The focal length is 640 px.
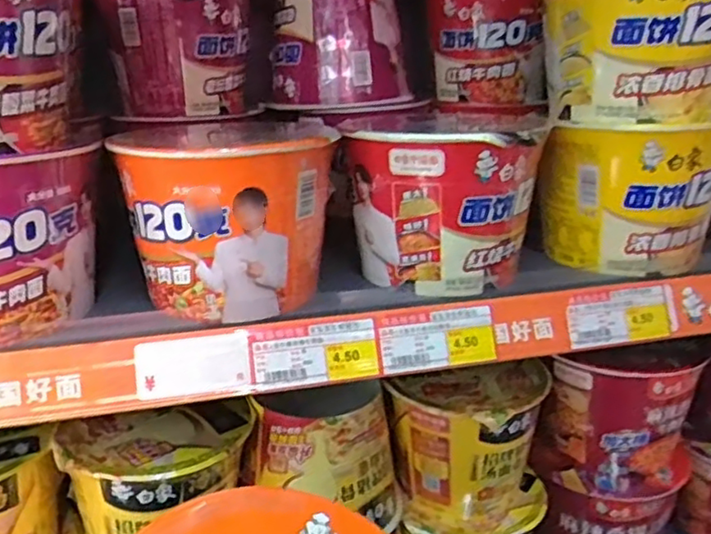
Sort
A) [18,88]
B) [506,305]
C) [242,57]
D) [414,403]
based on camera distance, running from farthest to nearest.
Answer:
[242,57] > [414,403] > [506,305] > [18,88]

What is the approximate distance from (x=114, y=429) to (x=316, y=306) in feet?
0.54

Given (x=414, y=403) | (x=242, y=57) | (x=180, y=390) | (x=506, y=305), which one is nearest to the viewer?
(x=180, y=390)

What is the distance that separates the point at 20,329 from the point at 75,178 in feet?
0.30

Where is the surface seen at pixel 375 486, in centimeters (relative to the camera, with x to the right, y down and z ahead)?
(1.4, 16.4, 48.7)

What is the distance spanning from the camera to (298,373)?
0.39m

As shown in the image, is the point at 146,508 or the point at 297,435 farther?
the point at 297,435

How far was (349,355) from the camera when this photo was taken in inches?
15.72

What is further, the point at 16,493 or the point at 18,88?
the point at 16,493

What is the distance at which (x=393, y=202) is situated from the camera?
1.351ft

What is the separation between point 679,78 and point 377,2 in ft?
0.89

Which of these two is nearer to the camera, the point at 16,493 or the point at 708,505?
the point at 16,493

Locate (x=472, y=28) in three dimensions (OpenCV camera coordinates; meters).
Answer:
(0.112, -0.228, 0.611)

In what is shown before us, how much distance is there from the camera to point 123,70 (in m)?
0.56

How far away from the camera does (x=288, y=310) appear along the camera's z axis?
40.4 cm

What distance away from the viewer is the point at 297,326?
393mm

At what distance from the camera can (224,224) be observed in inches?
14.27

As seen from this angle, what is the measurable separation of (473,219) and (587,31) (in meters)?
0.15

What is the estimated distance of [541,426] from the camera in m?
0.61

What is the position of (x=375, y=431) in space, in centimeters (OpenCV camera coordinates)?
(1.5, 12.4, 48.9)

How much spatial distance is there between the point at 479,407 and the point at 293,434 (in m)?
0.14

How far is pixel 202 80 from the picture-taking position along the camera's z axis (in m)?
0.56

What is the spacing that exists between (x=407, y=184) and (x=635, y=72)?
0.548ft
